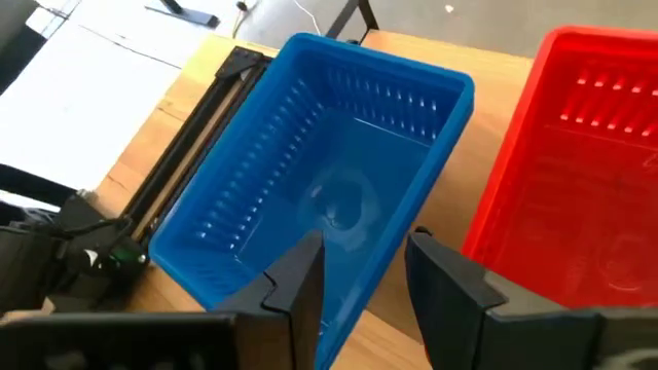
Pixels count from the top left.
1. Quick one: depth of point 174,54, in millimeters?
approximately 2028 millimeters
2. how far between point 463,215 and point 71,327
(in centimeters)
approximately 33.9 centimeters
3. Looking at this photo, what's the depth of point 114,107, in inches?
approximately 76.3 inches
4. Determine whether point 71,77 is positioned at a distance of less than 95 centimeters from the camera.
no
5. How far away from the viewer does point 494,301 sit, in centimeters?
approximately 6.3 centimeters
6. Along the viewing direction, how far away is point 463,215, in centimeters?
approximately 33.5 centimeters
